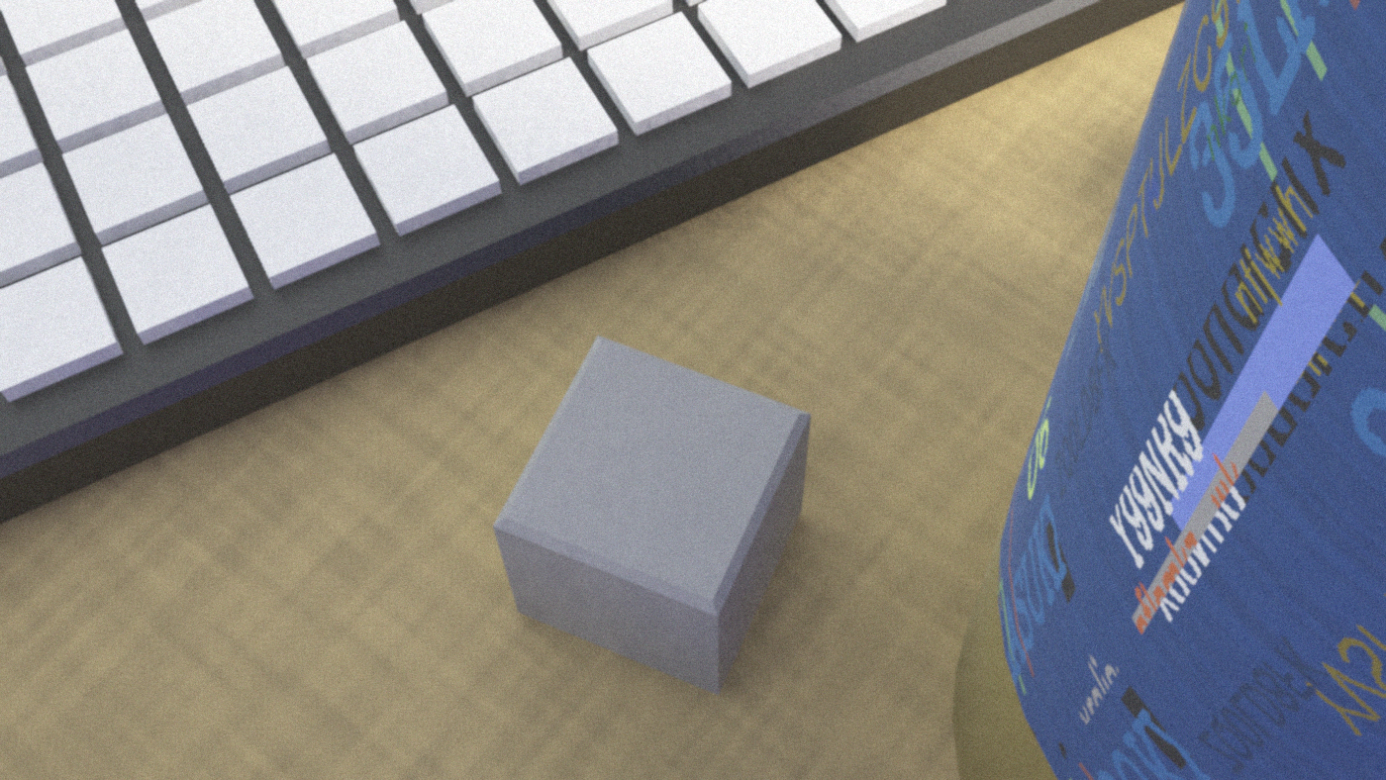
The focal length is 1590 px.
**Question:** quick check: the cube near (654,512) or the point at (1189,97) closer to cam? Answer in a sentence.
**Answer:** Comparing how far the cube near (654,512) and the point at (1189,97) are from the camera, the nearer is the point at (1189,97).

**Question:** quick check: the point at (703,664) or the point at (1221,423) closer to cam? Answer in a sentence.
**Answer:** Comparing how far the point at (703,664) and the point at (1221,423) are from the camera, the nearer is the point at (1221,423).

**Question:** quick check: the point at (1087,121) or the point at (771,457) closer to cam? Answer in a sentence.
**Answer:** Comparing how far the point at (1087,121) and the point at (771,457) are from the camera, the nearer is the point at (771,457).

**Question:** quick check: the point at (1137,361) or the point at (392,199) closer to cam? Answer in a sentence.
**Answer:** Comparing how far the point at (1137,361) and the point at (392,199) are from the camera, the nearer is the point at (1137,361).

